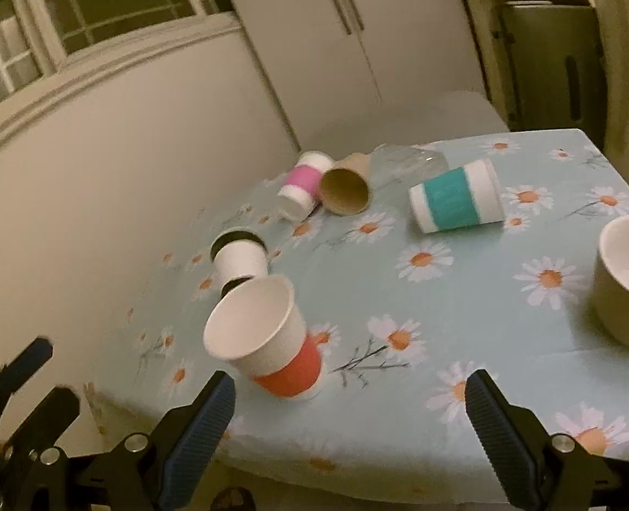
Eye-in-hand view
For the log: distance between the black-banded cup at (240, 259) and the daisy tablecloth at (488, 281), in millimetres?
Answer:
Around 258 mm, point to point.
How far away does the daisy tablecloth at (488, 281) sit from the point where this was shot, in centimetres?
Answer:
The depth is 27.5 cm.
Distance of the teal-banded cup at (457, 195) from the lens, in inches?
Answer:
It's 12.0 in away.
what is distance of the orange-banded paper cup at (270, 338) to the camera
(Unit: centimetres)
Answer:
About 20.7 cm.
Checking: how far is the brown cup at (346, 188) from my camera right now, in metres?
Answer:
I'd say 0.457 m.
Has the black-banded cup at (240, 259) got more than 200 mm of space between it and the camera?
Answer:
Yes
